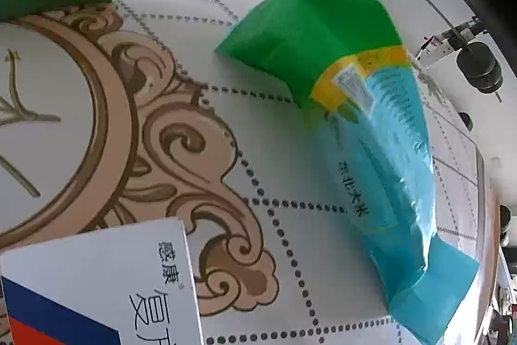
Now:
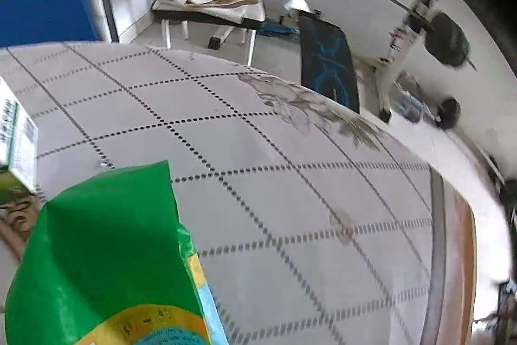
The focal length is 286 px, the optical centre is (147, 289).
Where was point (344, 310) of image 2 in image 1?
hidden
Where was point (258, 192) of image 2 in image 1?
hidden
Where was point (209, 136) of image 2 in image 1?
hidden
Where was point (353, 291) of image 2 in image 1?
hidden
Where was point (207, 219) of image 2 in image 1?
hidden
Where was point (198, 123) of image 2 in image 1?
hidden
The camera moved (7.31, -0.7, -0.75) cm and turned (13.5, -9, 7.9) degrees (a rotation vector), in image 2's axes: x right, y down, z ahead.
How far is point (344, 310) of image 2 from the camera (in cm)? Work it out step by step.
Match in image 1: hidden, so can't triangulate
Depth ≈ 15.9 cm
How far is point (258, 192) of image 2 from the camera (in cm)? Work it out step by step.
Match in image 1: hidden, so can't triangulate
Depth ≈ 18.1 cm
